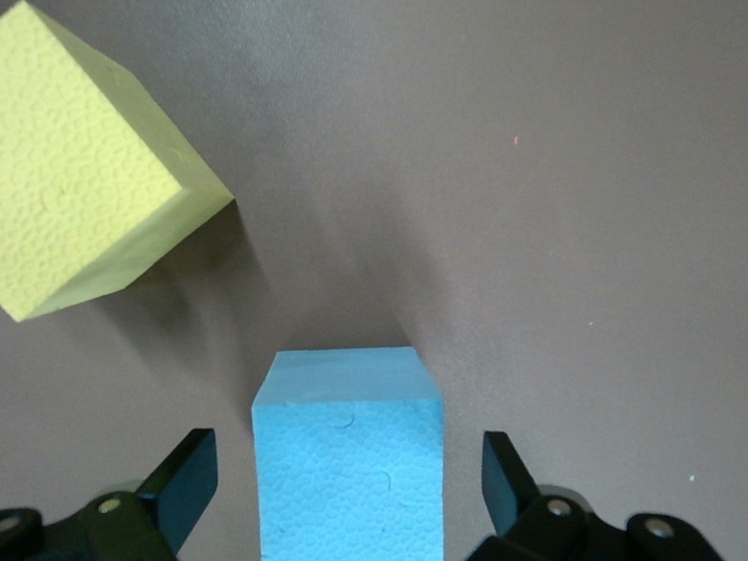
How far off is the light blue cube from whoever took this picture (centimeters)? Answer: 14.0 cm
